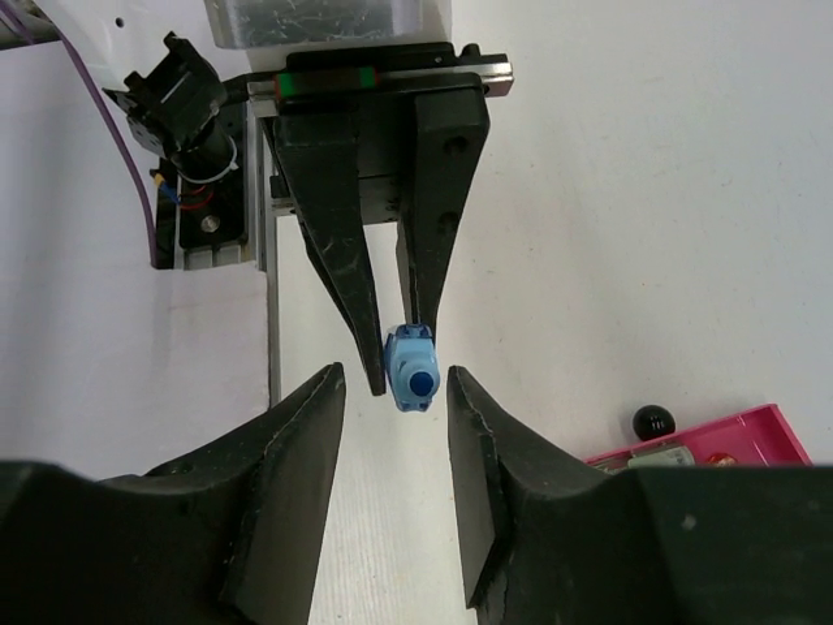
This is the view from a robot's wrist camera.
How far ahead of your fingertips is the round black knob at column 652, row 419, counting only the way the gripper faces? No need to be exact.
0.10 m ahead.
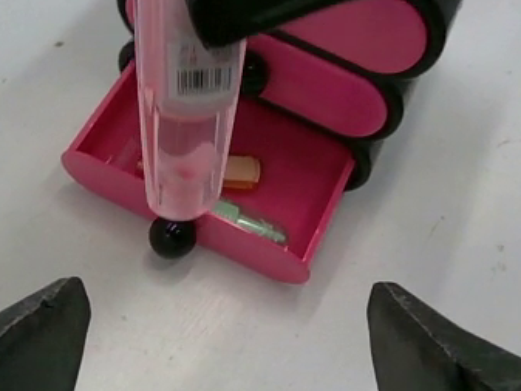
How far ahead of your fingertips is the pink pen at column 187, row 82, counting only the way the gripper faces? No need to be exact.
0.03 m ahead.
